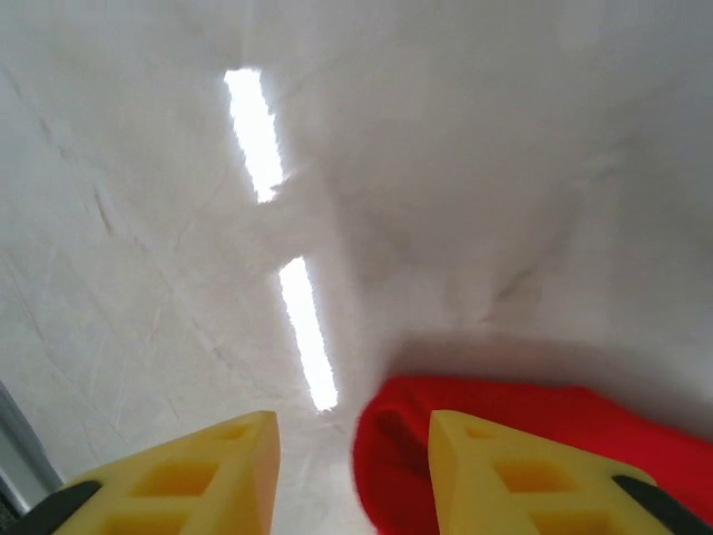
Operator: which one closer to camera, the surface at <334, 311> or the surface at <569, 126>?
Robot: the surface at <569, 126>
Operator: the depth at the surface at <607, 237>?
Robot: 3.5 in
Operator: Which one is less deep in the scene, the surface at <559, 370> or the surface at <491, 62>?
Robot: the surface at <491, 62>
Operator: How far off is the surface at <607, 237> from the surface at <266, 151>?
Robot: 2.9 in
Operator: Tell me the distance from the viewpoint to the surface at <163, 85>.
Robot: 3.7 in
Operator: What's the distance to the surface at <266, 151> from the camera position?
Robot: 3.8 in
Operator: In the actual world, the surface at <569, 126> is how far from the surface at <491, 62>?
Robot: 0.7 in
